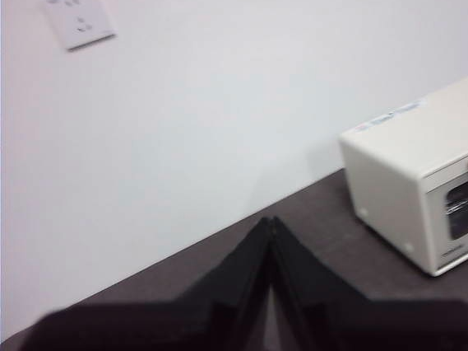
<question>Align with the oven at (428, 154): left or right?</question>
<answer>With the gripper as reference, the oven at (428, 154) sits to the right.</answer>
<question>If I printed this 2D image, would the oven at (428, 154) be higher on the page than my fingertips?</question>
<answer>Yes.</answer>
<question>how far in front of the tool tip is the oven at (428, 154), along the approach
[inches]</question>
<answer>Along where the gripper points, the separation between its tips and the oven at (428, 154) is 14.6 inches.</answer>
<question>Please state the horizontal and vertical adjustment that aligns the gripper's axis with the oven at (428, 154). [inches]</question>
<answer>To center the oven at (428, 154) on the tool axis, the gripper moves 8.4 inches to the right and 4.2 inches down.</answer>
